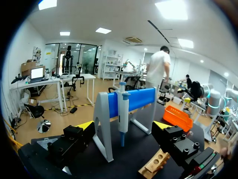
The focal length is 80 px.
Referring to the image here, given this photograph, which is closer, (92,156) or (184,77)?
(92,156)

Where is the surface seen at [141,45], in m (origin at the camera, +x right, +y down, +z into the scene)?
(1.112, -2.883, 4.025)

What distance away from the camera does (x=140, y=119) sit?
1.793 feet

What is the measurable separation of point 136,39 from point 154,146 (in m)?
4.39

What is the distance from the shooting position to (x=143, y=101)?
1.024ft

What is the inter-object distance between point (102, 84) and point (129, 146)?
11.738ft

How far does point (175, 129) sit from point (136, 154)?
32.0 centimetres

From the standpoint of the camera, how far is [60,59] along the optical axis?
3551 mm

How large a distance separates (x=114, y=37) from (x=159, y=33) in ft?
7.89

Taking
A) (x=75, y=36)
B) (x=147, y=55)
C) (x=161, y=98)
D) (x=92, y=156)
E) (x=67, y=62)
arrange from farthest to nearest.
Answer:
(x=147, y=55) → (x=75, y=36) → (x=67, y=62) → (x=161, y=98) → (x=92, y=156)

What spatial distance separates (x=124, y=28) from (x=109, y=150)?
3.45 meters

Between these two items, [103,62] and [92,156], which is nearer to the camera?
[92,156]

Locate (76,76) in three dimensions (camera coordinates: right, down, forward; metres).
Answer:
(-0.930, -0.345, 1.373)

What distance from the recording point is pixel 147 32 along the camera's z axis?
228.3 centimetres

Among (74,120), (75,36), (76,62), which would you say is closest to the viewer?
(74,120)

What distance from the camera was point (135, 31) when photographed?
2.43 metres

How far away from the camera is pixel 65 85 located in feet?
7.82

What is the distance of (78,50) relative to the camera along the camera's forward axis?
13.650ft

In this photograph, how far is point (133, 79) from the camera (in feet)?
4.71

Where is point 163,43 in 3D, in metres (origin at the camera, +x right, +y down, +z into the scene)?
(1.978, -2.439, 2.925)

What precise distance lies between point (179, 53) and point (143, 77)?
3004 mm

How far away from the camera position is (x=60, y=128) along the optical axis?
0.99 metres

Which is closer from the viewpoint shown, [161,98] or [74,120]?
[74,120]
